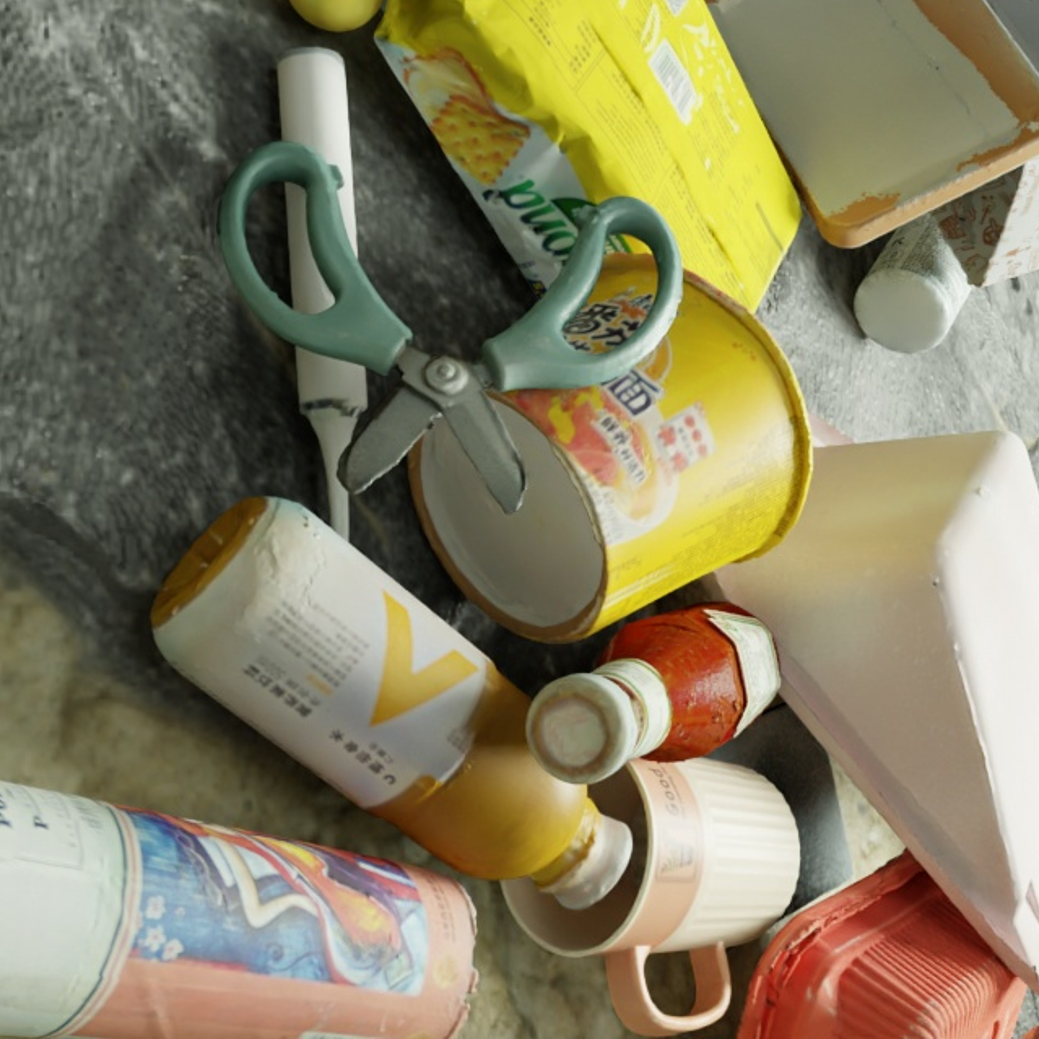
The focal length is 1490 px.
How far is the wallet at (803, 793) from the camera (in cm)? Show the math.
Opposite edges: (757, 719), (832, 889)
Actual size ~ 9.1 cm
Size in pixels = sqrt((832 - 757)**2 + (889 - 719)**2) = 186 px
Distance from the camera = focal length * actual size / size in pixels = 1490 * 9.1 / 186 = 72.9 cm
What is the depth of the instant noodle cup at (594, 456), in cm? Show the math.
Opposite edges: (472, 603), (762, 323)
Actual size ~ 16.1 cm
Size in pixels = sqrt((762 - 472)**2 + (603 - 323)**2) = 403 px
Distance from the camera = focal length * actual size / size in pixels = 1490 * 16.1 / 403 = 59.5 cm
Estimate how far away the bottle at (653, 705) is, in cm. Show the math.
Opposite edges: (526, 725), (778, 660)
Actual size ~ 9.8 cm
Size in pixels = sqrt((778 - 526)**2 + (725 - 660)**2) = 260 px
Distance from the camera = focal length * actual size / size in pixels = 1490 * 9.8 / 260 = 56.2 cm
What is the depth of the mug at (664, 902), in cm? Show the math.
Opposite edges: (792, 812), (613, 1005)
Actual size ~ 10.8 cm
Size in pixels = sqrt((792 - 613)**2 + (1005 - 812)**2) = 263 px
Distance from the camera = focal length * actual size / size in pixels = 1490 * 10.8 / 263 = 61.2 cm
